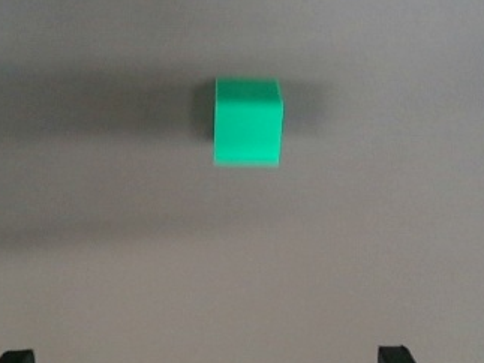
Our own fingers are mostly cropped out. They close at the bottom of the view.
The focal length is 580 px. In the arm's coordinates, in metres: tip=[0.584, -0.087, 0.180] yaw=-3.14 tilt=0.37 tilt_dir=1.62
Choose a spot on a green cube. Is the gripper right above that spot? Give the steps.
Green cube: at (247, 138)
Spot straight below the gripper: (215, 121)
Error right in the picture: about 0.017 m
Error up in the picture: about -0.011 m
Picture right, in the arm's axes = (cos(yaw), sin(yaw)) = (cos(-3.14), sin(-3.14)) = (-1.000, -0.002)
Picture up, in the arm's axes = (-sin(yaw), cos(yaw)) = (0.002, -1.000)
Move = error right * picture right + error up * picture up = 0.017 * (-1.000, -0.002) + (-0.011) * (0.002, -1.000) = (-0.017, 0.011) m
New position = tip + move = (0.584, -0.087) + (-0.017, 0.011) = (0.567, -0.076) m
Distance to move = sqrt((-0.017)^2 + 0.011^2) = 0.02025 m
Lined up (within 0.02 m)? 0.02025 >= 0.02, so no
